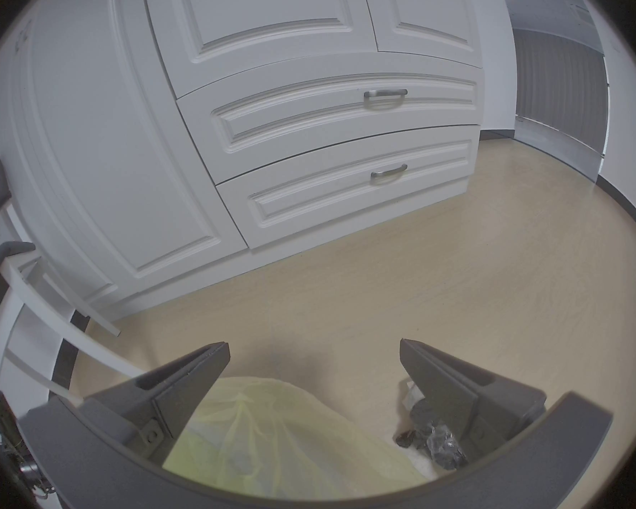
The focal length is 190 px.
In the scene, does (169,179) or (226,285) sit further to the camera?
(226,285)

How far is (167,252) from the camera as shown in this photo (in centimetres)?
38.7

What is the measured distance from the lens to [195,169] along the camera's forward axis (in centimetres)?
30.0

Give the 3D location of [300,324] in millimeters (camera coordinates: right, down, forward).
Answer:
(-35, 146, 376)

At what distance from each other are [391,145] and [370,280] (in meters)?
0.33

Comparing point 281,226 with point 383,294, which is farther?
point 281,226

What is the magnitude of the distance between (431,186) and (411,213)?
4.17 inches

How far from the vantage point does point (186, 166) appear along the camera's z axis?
29.0 centimetres

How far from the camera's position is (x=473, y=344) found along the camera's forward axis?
0.26 m

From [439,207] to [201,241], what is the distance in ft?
2.39

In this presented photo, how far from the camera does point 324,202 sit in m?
0.44

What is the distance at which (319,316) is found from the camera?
38.1cm

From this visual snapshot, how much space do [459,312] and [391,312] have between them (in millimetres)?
142

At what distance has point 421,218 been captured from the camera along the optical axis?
53.9 cm

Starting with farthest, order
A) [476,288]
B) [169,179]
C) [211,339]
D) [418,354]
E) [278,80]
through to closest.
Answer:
[211,339] → [476,288] → [169,179] → [278,80] → [418,354]

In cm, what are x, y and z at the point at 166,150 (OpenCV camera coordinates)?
(-28.4, -19.5, 25.6)

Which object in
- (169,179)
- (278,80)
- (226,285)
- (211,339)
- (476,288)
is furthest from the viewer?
(226,285)

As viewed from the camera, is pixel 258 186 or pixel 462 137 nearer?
pixel 258 186

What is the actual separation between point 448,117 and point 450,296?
0.46 m

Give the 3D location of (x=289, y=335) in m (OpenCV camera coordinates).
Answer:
(-0.057, 0.166, 0.362)

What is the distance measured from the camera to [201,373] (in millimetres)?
60

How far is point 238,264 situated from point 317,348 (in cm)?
31.0

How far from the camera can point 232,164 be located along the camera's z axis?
0.32 m
